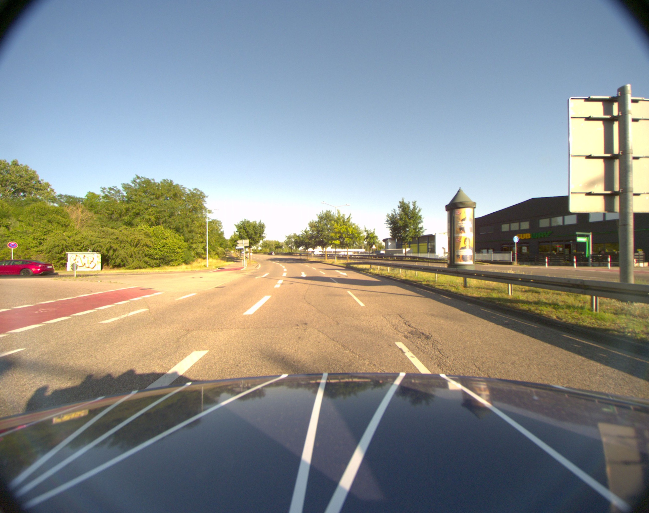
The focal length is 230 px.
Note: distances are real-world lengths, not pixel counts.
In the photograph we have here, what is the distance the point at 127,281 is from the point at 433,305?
19.5 meters

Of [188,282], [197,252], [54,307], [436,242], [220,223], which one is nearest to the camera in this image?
[54,307]

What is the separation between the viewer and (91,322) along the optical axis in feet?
20.4

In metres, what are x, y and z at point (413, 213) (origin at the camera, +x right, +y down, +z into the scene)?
(13.91, -7.28, 36.16)

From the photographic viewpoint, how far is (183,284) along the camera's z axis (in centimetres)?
1399

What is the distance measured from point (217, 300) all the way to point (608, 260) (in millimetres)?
33115

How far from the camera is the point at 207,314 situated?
6914 millimetres

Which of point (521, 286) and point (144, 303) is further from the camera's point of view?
point (144, 303)

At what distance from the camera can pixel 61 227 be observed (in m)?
29.0

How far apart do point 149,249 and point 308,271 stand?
846 inches

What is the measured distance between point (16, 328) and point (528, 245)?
42.5 metres

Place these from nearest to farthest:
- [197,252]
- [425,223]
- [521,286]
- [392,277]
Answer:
[521,286] < [392,277] < [425,223] < [197,252]

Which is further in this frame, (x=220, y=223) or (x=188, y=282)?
(x=220, y=223)

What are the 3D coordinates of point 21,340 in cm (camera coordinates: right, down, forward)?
(-655, 175, 491)

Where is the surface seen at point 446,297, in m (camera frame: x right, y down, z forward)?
(4.21, 1.34, 7.95)

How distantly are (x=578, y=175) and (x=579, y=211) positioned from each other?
2.96 feet

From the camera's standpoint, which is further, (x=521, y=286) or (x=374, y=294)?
(x=374, y=294)

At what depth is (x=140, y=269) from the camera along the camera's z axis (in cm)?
2764

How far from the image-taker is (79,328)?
18.8 feet

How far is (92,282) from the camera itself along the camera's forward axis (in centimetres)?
1535

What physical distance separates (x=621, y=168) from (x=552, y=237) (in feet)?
96.5

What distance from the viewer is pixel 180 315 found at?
6856 mm

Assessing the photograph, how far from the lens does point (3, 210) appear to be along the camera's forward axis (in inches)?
1179
